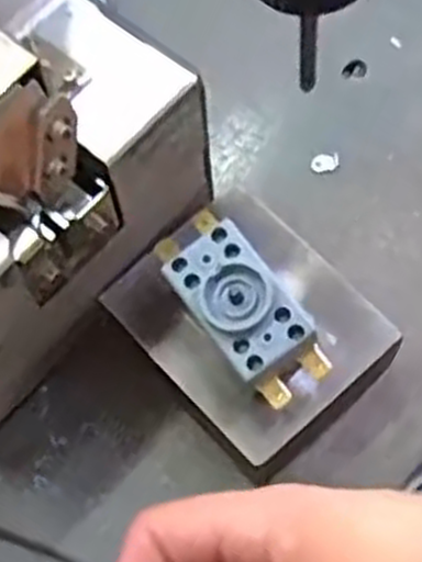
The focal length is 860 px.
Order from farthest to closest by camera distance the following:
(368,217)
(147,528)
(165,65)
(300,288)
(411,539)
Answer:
(368,217) > (300,288) > (165,65) > (147,528) > (411,539)

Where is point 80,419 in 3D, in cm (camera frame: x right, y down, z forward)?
(-4.6, 4.9, 30.2)

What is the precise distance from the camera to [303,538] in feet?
0.69

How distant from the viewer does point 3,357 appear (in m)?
0.27

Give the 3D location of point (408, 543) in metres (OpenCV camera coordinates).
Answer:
(0.046, 0.062, 0.200)

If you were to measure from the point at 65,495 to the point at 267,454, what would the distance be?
0.244 feet

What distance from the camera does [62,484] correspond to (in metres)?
0.29

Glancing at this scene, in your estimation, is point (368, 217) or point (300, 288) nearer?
point (300, 288)

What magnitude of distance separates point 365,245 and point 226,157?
6.5 cm

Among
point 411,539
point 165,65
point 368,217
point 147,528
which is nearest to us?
point 411,539

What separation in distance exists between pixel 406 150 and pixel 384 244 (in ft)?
0.13

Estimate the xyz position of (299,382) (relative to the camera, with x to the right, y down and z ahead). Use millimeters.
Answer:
(28, 33, 277)

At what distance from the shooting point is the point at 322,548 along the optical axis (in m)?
0.21

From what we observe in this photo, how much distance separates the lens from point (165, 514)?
0.773 ft

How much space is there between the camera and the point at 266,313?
0.863 ft

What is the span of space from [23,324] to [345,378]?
0.10 m

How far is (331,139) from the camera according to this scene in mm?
343

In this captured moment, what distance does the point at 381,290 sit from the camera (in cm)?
31.5

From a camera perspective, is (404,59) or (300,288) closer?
(300,288)

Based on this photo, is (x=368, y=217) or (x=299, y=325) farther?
(x=368, y=217)

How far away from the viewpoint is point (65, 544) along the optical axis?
0.28 meters

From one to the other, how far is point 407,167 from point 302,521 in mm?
166

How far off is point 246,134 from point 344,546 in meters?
0.19
